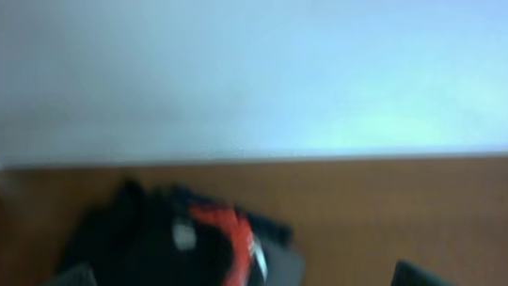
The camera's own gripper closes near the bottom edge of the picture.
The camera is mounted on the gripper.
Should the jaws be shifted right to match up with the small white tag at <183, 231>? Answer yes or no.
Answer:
No.
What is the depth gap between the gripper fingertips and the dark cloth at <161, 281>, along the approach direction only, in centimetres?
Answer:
17.5cm.
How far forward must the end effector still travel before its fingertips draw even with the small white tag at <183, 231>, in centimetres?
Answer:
22.6cm.
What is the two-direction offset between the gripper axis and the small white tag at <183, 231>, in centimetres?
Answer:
7.5cm left and 15.7cm down.
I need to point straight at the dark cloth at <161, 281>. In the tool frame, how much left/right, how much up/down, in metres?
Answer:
0.093m left and 0.186m down.
